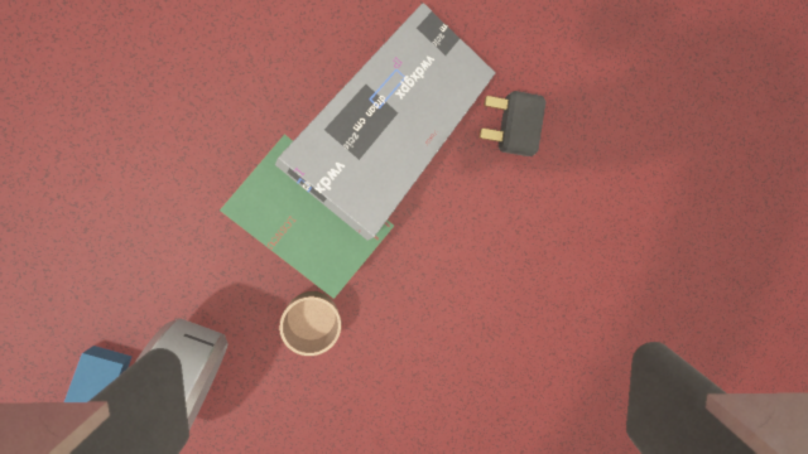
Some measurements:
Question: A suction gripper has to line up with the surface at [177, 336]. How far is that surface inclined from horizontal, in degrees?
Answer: 73

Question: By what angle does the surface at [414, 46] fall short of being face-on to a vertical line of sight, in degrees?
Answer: 21

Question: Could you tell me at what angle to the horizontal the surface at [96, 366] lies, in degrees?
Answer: 0

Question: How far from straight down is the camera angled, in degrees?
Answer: 11

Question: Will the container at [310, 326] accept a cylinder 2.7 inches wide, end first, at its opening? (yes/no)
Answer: no

